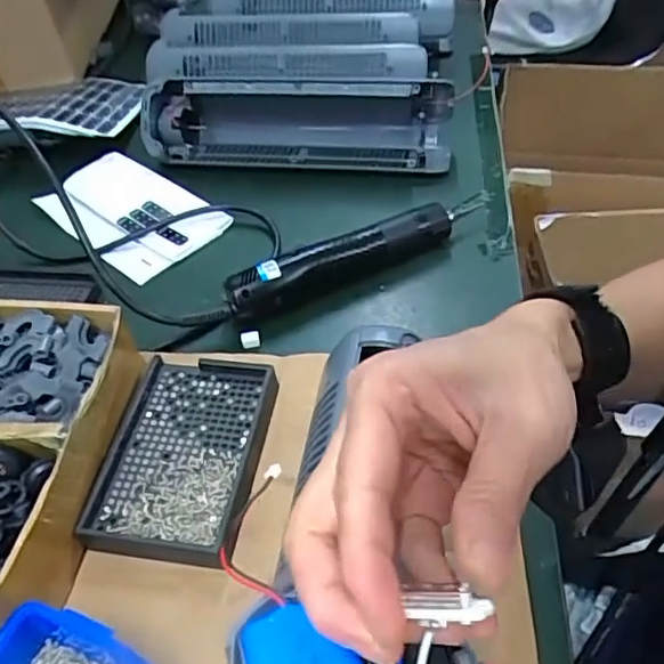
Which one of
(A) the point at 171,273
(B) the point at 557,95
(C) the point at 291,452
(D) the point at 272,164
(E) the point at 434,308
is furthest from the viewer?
(B) the point at 557,95

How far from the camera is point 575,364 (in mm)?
270

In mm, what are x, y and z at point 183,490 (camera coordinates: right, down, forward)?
(-91, 97, 390)

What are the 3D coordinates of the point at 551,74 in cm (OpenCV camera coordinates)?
(44.6, -52.2, 129.3)

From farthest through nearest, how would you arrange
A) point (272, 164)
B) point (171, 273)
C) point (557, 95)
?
point (557, 95) > point (272, 164) > point (171, 273)

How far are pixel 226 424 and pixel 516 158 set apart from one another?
1.112 metres

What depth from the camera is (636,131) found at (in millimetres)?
1270

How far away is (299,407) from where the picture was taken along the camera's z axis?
442 millimetres

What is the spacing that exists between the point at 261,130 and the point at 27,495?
1.480 ft

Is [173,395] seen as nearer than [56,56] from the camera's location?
Yes

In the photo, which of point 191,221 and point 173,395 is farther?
point 191,221

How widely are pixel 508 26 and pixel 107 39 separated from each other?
94.0cm

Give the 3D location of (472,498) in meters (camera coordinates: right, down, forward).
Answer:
(0.045, 0.053, 0.202)

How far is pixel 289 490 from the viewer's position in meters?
0.400

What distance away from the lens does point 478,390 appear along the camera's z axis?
8.39 inches

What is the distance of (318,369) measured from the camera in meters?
0.462

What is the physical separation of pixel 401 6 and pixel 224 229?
53.3 cm

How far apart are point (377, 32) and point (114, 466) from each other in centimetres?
62.5

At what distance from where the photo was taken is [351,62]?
2.284 ft

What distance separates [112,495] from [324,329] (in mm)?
200

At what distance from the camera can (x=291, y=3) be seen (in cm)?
86.0

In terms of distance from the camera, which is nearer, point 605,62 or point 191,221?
point 191,221

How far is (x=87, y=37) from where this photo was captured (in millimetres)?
811
